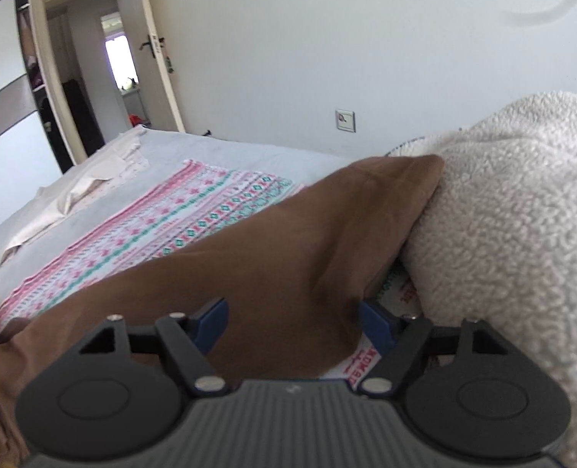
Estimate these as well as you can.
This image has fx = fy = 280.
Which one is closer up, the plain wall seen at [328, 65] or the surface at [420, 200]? surface at [420, 200]
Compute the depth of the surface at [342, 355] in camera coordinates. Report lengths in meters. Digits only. 0.15
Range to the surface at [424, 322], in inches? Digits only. 3
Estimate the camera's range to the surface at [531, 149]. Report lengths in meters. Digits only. 0.11
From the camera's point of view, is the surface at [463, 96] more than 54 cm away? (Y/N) Y
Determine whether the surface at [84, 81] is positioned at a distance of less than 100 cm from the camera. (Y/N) N
